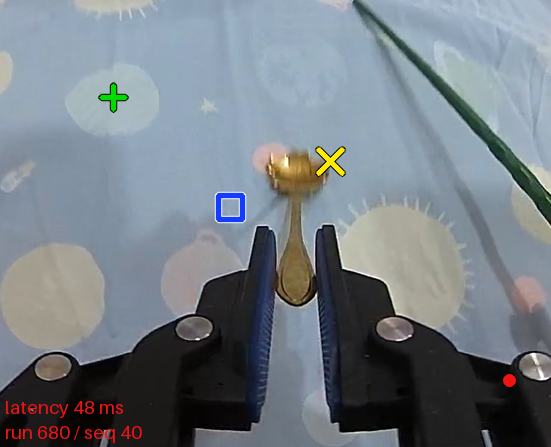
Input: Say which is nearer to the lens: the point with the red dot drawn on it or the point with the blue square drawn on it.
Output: the point with the red dot drawn on it
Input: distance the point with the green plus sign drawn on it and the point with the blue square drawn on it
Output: approximately 3.4 inches
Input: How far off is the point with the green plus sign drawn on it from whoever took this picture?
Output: approximately 8.7 inches
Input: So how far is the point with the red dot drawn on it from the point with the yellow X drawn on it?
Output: approximately 6.3 inches
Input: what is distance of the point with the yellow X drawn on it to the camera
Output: approximately 8.7 inches
